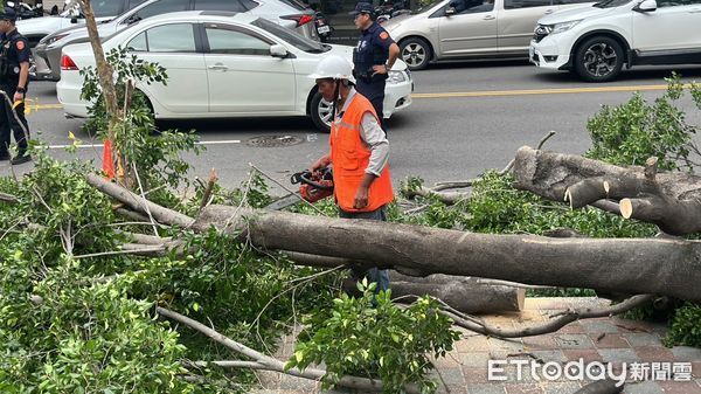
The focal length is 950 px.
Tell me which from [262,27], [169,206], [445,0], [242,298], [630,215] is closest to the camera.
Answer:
[630,215]

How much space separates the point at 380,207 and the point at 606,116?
303cm

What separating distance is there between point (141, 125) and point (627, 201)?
12.7 ft

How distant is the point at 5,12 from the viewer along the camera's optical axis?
11.1 metres

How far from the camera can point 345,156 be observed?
19.1 feet

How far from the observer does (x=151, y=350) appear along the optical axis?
423 centimetres

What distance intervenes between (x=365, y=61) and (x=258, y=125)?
335cm

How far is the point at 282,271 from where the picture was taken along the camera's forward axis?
229 inches

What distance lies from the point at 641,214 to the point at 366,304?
143 centimetres

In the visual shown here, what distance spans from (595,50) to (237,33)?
19.9ft

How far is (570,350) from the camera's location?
18.3 feet

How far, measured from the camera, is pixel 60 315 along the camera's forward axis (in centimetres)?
467

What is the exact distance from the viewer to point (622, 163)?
699 cm

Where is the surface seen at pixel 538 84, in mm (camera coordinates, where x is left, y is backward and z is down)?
(-3041, -15414, -1819)

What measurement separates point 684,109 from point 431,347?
888 centimetres

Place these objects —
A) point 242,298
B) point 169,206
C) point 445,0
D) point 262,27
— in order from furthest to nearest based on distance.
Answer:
point 445,0 → point 262,27 → point 169,206 → point 242,298

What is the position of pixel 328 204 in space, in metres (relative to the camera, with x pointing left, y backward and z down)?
(0.17, -7.52, 0.06)

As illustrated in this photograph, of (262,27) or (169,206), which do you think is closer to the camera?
(169,206)

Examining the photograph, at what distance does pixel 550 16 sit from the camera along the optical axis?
1606 cm

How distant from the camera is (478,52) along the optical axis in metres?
17.6

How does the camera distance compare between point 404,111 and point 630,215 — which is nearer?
point 630,215

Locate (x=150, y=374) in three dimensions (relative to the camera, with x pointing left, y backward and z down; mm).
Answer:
(840, -3984, 744)

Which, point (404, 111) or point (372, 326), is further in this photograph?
point (404, 111)
